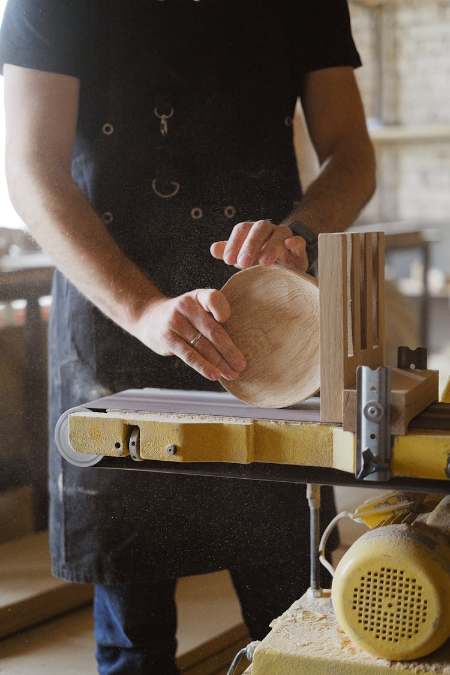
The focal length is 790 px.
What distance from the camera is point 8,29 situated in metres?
1.38

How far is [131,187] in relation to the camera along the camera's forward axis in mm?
1383

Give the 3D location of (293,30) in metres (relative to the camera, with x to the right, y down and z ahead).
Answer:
(0.12, -0.52, 1.34)

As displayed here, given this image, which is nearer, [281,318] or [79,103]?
[281,318]

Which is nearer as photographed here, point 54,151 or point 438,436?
point 438,436

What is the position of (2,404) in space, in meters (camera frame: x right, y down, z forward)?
(-0.44, 0.13, 1.56)

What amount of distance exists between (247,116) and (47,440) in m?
0.72

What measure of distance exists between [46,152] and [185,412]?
0.56 m

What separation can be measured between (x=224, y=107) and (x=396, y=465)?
71 centimetres

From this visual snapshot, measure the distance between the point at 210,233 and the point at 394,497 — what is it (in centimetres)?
55

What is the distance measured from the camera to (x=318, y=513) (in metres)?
1.29

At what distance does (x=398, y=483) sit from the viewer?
0.94 meters

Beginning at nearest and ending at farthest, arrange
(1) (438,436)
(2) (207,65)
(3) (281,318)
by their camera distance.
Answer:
(1) (438,436)
(3) (281,318)
(2) (207,65)

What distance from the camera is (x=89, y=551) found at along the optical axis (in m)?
1.51

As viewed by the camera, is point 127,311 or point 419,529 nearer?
point 419,529

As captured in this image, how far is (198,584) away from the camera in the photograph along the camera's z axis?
1.48m

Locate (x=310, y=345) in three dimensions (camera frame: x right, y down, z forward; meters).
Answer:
(0.12, 0.01, 1.09)

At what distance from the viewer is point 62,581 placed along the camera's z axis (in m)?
1.55

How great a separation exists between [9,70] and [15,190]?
0.20 m

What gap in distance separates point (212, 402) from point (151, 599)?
53cm

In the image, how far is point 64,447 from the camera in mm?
1176

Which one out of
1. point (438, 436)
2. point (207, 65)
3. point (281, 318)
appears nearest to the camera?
point (438, 436)

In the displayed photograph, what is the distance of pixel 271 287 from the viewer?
1.10m
